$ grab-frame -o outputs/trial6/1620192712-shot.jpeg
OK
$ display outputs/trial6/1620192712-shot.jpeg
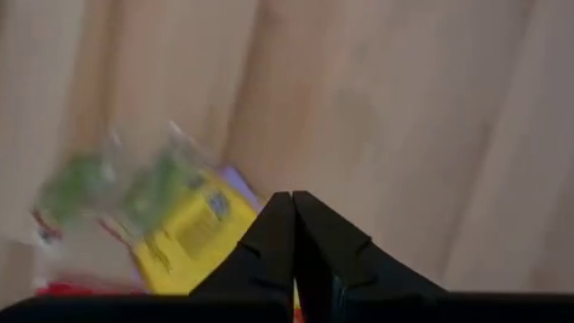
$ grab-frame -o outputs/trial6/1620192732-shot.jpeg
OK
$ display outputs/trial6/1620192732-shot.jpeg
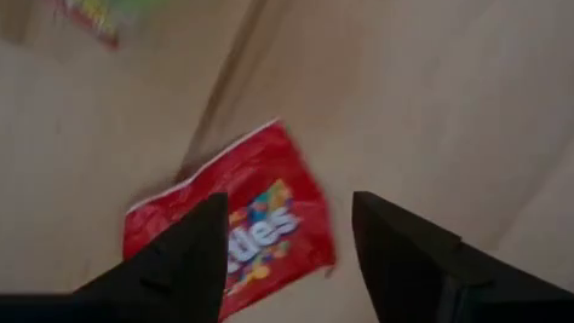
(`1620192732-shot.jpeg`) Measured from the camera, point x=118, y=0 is 120 mm away.
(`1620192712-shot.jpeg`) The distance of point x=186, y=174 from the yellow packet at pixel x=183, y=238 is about 35 mm.
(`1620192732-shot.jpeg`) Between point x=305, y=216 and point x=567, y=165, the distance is 110 mm.
